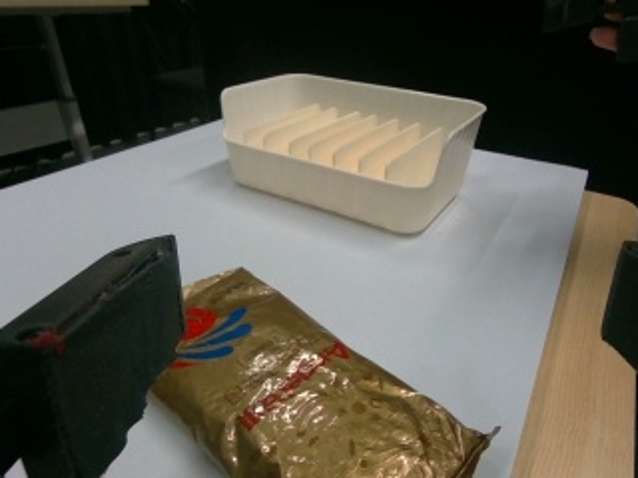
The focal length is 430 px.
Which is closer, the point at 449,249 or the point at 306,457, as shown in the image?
the point at 306,457

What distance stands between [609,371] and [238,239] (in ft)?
0.937

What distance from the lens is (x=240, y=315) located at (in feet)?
0.809

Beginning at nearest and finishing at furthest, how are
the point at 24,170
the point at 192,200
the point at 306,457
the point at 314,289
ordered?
the point at 306,457, the point at 314,289, the point at 192,200, the point at 24,170

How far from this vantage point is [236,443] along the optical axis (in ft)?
0.608

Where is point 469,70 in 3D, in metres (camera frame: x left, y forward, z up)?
(-0.243, 0.677, 0.271)

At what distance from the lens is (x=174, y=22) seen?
7.340 feet

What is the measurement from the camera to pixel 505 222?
393 mm

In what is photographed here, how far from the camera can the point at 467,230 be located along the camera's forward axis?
0.381 meters

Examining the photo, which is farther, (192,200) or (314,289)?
(192,200)

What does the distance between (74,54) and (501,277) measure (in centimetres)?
245.1

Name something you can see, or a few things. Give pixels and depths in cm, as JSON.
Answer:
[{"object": "tray", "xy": [353, 150], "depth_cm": 38.9}, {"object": "gold packet", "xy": [300, 397], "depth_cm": 20.0}]

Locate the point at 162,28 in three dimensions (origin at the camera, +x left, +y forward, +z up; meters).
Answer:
(0.781, 2.236, 1.060)

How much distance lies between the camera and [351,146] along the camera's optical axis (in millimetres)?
388

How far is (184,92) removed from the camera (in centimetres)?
177.3

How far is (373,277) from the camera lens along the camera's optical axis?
1.050 ft

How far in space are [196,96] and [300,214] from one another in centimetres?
150.4

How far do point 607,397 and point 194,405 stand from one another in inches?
9.17
